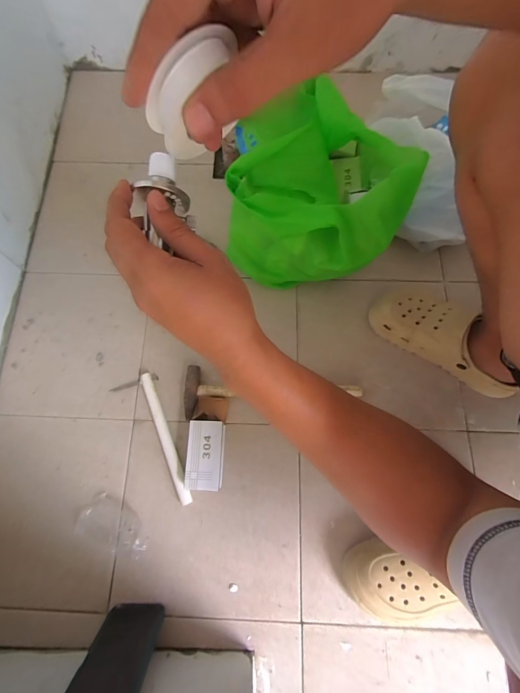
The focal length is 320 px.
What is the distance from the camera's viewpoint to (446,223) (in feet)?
2.058

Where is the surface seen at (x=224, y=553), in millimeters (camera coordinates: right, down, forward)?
(-57, 327, 488)

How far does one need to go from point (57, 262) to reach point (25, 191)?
0.154 metres

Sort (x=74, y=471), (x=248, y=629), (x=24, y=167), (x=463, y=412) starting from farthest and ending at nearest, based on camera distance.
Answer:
1. (x=24, y=167)
2. (x=463, y=412)
3. (x=74, y=471)
4. (x=248, y=629)

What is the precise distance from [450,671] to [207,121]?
723 mm

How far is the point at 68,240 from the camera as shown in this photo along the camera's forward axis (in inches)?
27.49

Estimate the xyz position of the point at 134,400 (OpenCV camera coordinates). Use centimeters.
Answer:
(-23.1, 10.0, 57.8)

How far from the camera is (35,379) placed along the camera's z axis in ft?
1.911

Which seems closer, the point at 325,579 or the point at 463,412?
the point at 325,579

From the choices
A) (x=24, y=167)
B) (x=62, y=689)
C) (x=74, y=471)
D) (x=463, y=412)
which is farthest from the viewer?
(x=24, y=167)

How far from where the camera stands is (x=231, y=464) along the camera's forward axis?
544mm

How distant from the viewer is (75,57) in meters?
0.834

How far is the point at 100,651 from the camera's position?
0.388 meters

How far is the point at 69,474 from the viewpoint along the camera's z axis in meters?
0.524

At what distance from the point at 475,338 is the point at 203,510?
20.85 inches

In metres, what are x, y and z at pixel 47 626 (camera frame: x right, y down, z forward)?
(-0.317, 0.419, 0.443)

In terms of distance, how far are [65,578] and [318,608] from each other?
0.393 metres

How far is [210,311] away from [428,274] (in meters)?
0.607

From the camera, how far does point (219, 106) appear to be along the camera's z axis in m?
0.175

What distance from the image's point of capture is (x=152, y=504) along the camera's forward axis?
51.2 centimetres

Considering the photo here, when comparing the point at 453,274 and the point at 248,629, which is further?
the point at 453,274

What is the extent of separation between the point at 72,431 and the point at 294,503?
1.350ft
